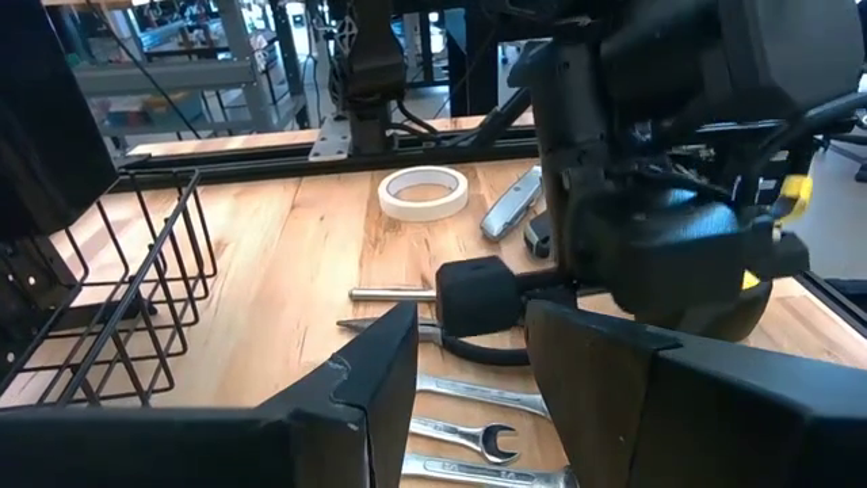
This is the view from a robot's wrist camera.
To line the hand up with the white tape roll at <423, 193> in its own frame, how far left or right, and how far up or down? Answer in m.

In the gripper's frame, pointing the fingers straight at the white tape roll at <423, 193> calls for a shift of 0.027 metres to the left and 0.056 metres down.

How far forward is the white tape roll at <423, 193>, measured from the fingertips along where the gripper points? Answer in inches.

The approach-axis offset between the TCP and the white tape roll at <423, 193> is 15.4 inches.

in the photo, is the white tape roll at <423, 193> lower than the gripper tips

No.

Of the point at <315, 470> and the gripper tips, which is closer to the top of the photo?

The gripper tips are closer to the top edge than the point at <315, 470>.

